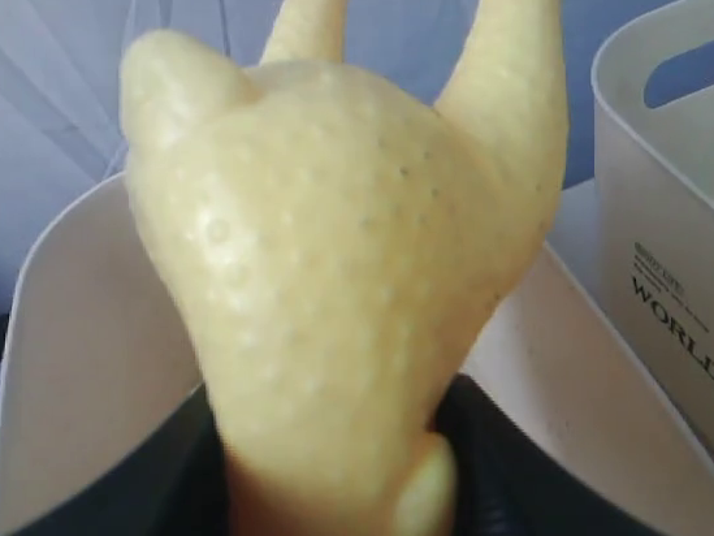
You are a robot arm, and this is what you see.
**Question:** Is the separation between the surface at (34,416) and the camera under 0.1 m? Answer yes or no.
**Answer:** no

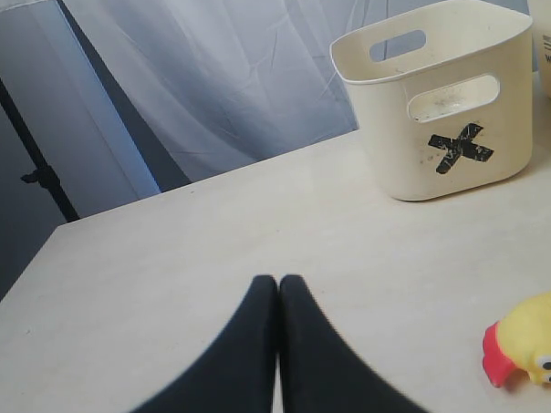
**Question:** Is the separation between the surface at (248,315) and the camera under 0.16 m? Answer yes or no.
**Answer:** yes

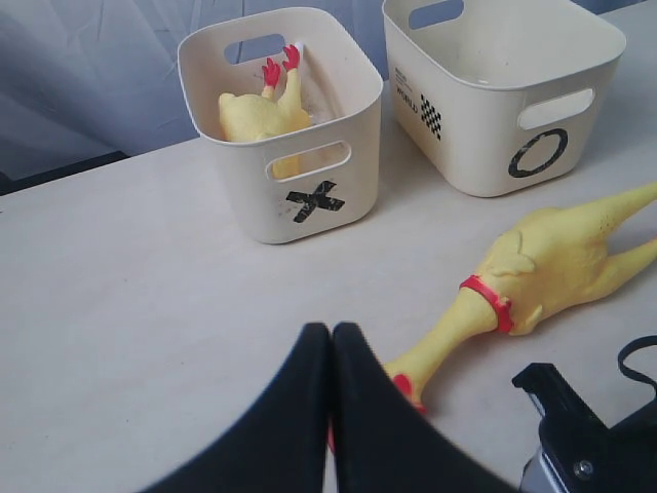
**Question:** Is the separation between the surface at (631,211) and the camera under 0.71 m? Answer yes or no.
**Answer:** yes

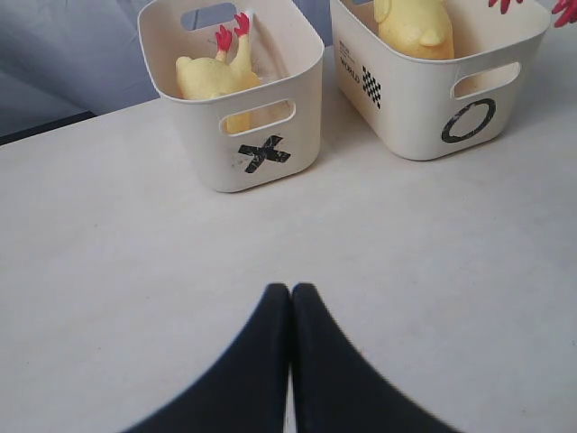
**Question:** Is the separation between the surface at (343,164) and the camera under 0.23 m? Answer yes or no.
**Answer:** no

